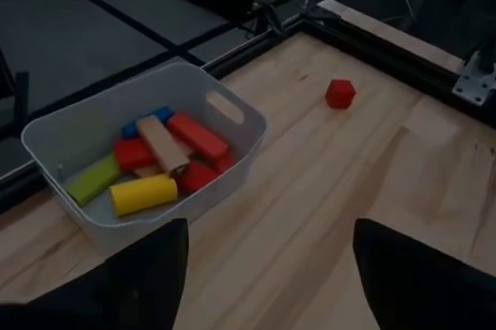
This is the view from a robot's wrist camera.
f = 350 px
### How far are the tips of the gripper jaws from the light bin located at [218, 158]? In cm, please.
About 27.0 cm.

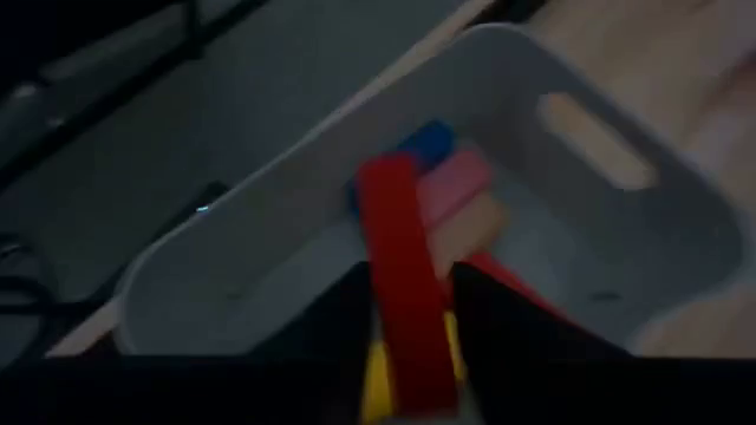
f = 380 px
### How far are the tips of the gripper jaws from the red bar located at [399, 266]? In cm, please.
About 1.8 cm.

